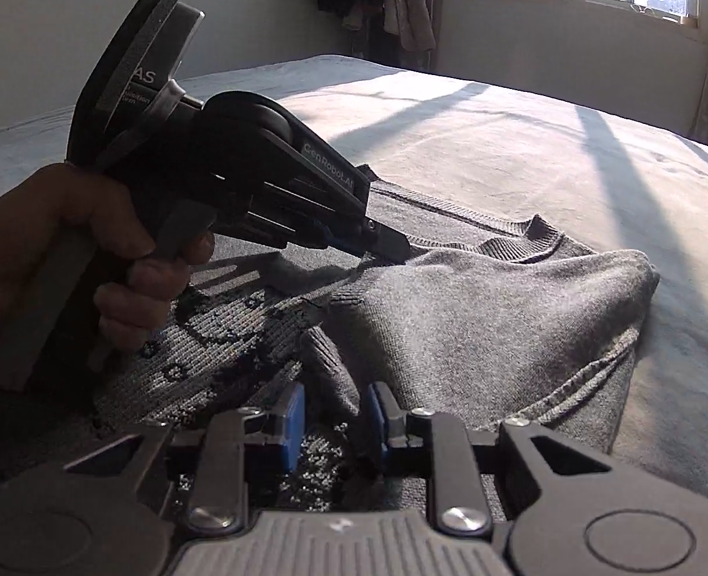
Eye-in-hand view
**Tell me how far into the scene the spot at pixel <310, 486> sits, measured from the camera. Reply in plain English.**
The spot at pixel <310, 486> has a depth from the camera of 5.0 inches.

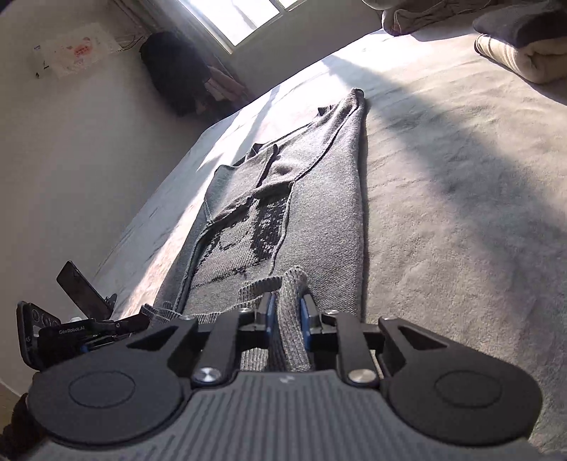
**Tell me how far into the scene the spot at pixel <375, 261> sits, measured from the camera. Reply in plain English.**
The spot at pixel <375, 261> has a depth from the camera of 6.3 inches.

